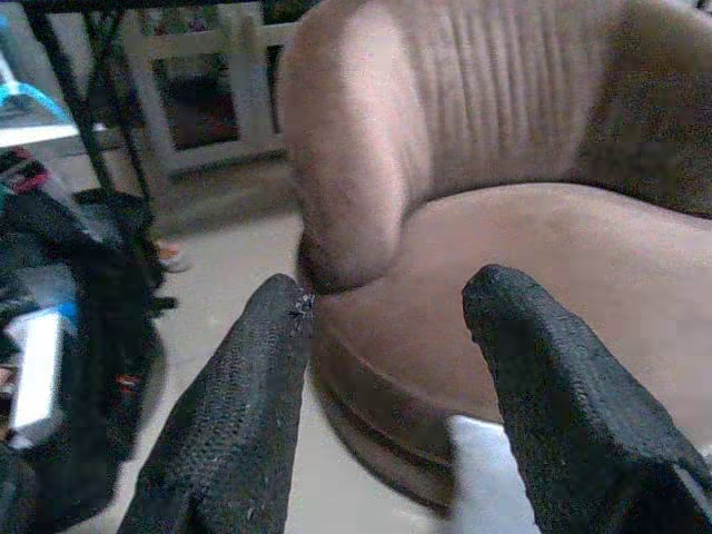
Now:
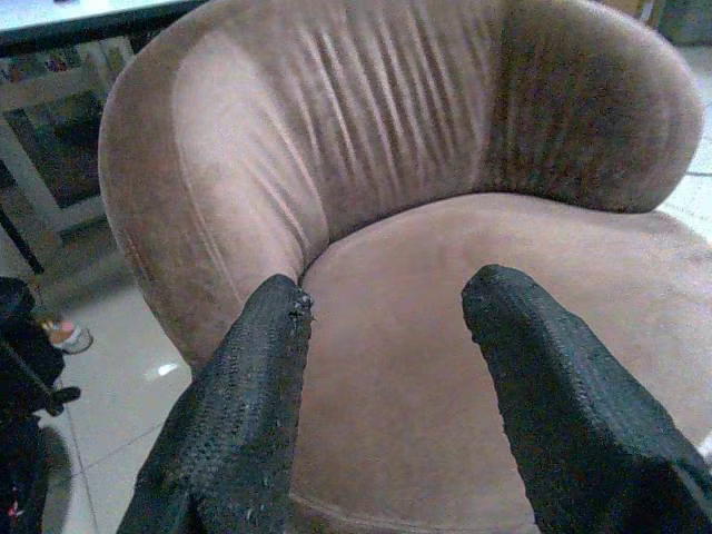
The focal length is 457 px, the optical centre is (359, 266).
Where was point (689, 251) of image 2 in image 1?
out of view
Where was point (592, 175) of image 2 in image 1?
[679, 178]
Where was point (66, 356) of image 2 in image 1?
[167, 273]
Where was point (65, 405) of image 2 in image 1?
[163, 311]
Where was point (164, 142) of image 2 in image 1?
[334, 78]
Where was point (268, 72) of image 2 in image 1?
[410, 42]
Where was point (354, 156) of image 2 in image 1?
[465, 127]
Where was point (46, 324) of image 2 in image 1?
[157, 242]
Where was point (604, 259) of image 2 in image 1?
[681, 248]
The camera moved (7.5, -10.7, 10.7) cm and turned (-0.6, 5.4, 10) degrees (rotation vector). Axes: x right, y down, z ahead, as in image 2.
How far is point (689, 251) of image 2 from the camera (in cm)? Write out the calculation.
Same point in image 1: out of view, so can't triangulate
Estimated depth: about 67.3 cm
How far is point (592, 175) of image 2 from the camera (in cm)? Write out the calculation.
Same point in image 1: (679, 178)
Lens distortion: small
Without the rotation = (679, 178) rotated by (0.6, -5.4, -10) degrees = (601, 130)
Parallax in y = 130 - 175 = -45 px
Pixels from centre = 130 - 266 = -136 px
Depth = (focal length * move down - pixels from centre * move ahead) / parallax = (457 * (-10.7) - (-136) * 10.7) / (-45) = (-4889.9 - (-1455.2)) / (-45) = -3434.7 / (-45) = 76.3 cm
